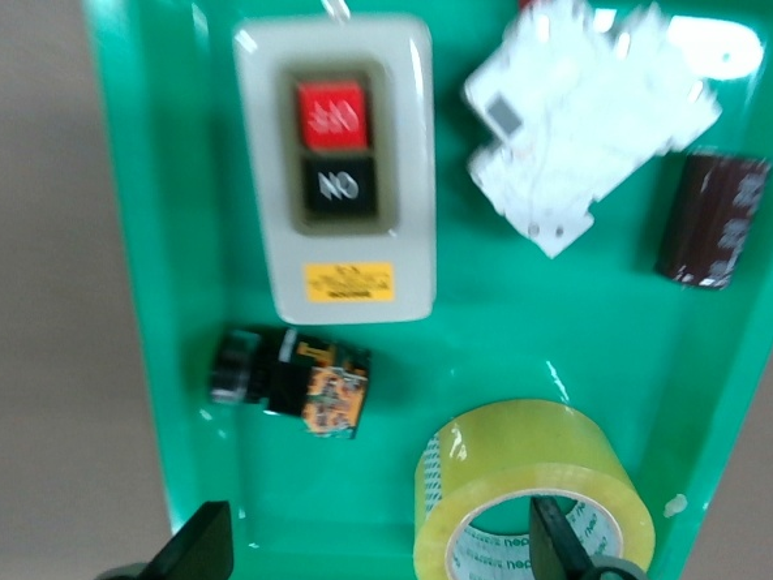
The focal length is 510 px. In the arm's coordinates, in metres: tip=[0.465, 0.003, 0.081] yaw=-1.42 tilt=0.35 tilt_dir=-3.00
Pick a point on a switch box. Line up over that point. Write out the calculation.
Switch box: at (336, 171)
Spot straight below the gripper: (392, 368)
Offset right in the image ≈ -0.012 m
Offset up in the image ≈ 0.102 m
Image right, in the arm's axes = (cos(yaw), sin(yaw)) = (cos(-1.42), sin(-1.42)) = (0.150, -0.989)
Image up, in the arm's axes = (-sin(yaw), cos(yaw)) = (0.989, 0.150)
Move = offset right × image right + offset up × image up = -0.012 × (0.150, -0.989) + 0.102 × (0.989, 0.150) = (0.099, 0.027) m
Goal = tip + move = (0.465, 0.003) + (0.099, 0.027) = (0.564, 0.030) m
Distance to move = √(0.099² + 0.027²) = 0.103 m
Lined up already (within 0.02 m)? 0.103 ≥ 0.02, so no
